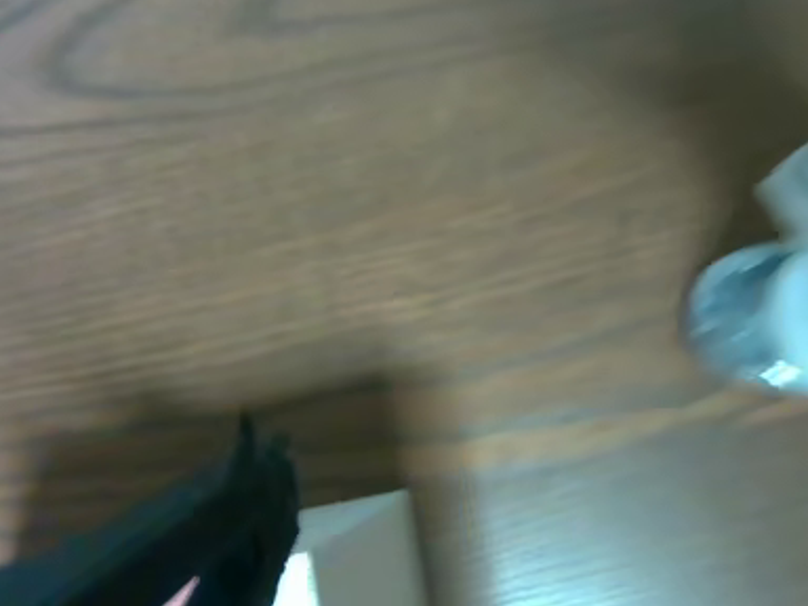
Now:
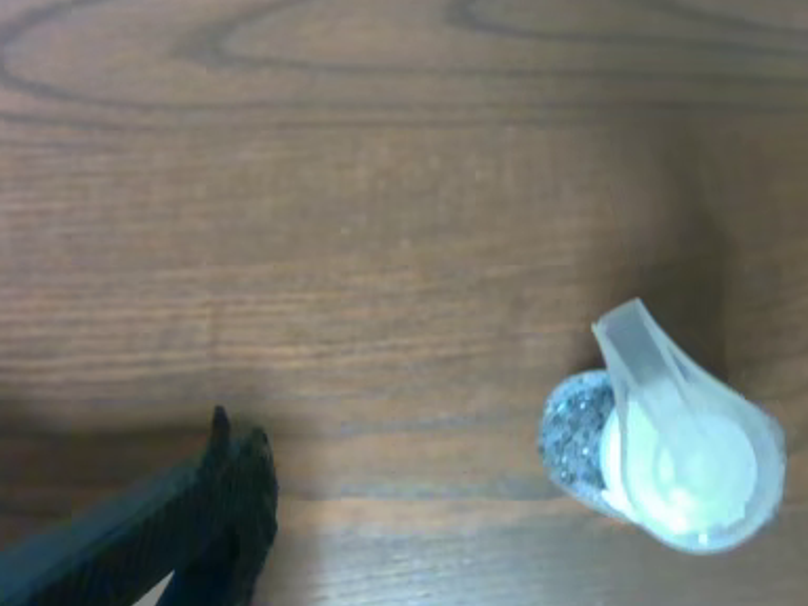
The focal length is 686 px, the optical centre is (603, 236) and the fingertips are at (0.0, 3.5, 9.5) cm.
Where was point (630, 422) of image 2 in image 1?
out of view
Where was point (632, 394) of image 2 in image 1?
out of view
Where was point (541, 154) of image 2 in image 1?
[617, 61]
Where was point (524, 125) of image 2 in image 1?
[596, 34]
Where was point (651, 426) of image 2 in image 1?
out of view
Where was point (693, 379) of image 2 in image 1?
out of view
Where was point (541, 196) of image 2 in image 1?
[622, 104]
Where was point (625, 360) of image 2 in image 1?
out of view
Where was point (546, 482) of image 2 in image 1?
[697, 380]
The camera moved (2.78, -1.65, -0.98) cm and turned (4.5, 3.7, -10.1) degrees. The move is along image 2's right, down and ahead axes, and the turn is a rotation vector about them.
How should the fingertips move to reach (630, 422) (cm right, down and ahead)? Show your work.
In image 1: out of view, so can't triangulate
Depth by eye ≈ 15.0 cm
Right of the camera = (x − centre x) × depth ÷ focal length = (630 − 603) × 15.0 ÷ 686 = 0.6 cm
Down from the camera = (y − centre y) × depth ÷ focal length = (422 − 236) × 15.0 ÷ 686 = 4.1 cm
Offset = (right, down, depth) − fingertips = (0.6, 4.1, 15.0) − (0.0, 3.5, 9.5) = (0.6, 0.6, 5.5) cm
If I closed now, would that point be between the fingertips? no
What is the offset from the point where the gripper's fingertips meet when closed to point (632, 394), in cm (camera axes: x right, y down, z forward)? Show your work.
In image 1: out of view, so can't triangulate
Depth by eye ≈ 15.0 cm
Right of the camera = (x − centre x) × depth ÷ focal length = (632 − 603) × 15.0 ÷ 686 = 0.6 cm
Down from the camera = (y − centre y) × depth ÷ focal length = (394 − 236) × 15.0 ÷ 686 = 3.5 cm
Offset = (right, down, depth) − fingertips = (0.6, 3.5, 15.0) − (0.0, 3.5, 9.5) = (0.6, 0.0, 5.5) cm
If I closed now, would that point be between the fingertips? no
